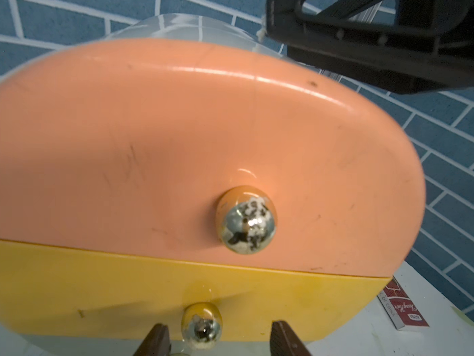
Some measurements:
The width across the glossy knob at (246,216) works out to 2.0 cm.
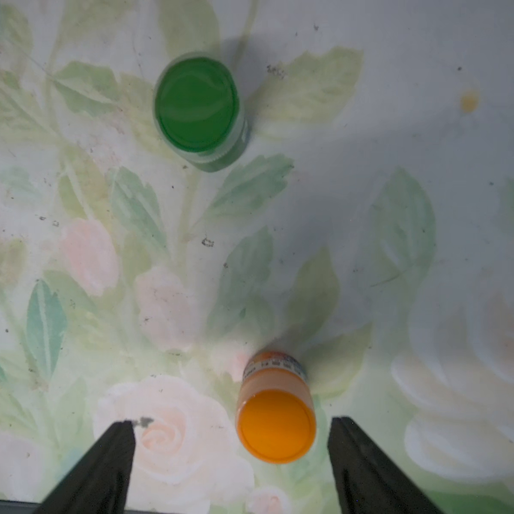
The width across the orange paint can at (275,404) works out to 3.0 cm.
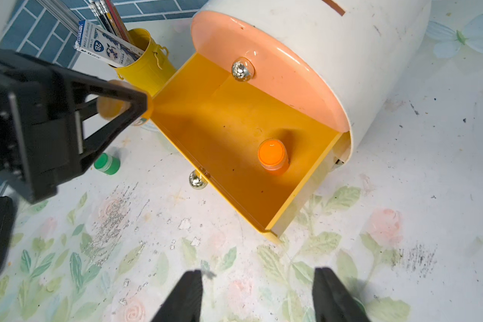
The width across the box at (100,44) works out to 4.8 cm.
